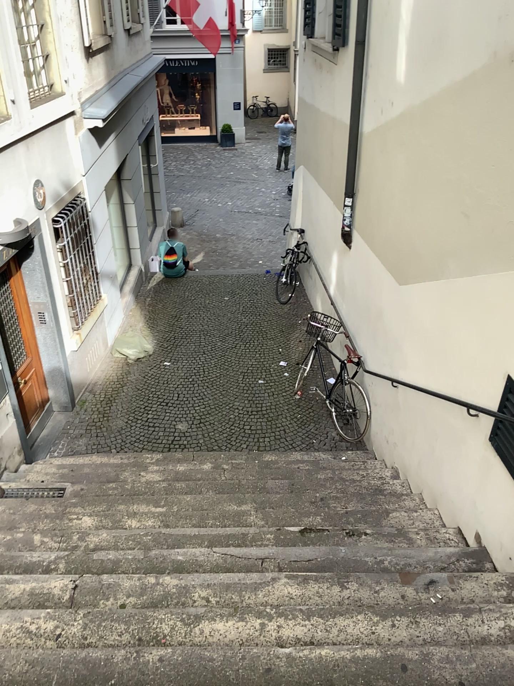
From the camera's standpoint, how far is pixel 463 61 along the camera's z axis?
3449 mm

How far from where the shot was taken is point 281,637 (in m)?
2.48

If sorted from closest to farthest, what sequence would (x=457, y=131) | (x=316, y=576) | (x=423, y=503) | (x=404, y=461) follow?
(x=316, y=576)
(x=457, y=131)
(x=423, y=503)
(x=404, y=461)

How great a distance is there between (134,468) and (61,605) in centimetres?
230

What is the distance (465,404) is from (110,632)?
2445 millimetres

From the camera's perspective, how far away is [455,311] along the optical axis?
3.76 metres

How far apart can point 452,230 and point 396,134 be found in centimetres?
141

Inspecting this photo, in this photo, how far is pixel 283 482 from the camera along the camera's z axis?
4672mm

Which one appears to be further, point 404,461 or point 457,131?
point 404,461

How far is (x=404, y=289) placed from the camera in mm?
4734

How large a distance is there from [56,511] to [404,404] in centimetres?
282

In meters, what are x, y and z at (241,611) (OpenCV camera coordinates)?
(-0.07, 1.31, 2.71)

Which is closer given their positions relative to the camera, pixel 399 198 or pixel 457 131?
pixel 457 131

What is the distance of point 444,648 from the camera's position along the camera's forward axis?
7.81 feet

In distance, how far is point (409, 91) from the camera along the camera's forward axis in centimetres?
434

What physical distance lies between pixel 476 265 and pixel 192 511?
8.26 ft

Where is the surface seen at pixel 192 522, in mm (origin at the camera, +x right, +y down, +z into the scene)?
(-427, 1264, 3852)

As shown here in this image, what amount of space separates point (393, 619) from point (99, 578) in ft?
4.91

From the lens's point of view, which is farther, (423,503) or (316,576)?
(423,503)

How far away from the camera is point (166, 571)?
3104mm

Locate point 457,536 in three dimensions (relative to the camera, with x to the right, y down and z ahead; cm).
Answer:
(129, 128, 364)

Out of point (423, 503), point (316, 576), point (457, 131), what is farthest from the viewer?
point (423, 503)

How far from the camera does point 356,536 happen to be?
3.59 m
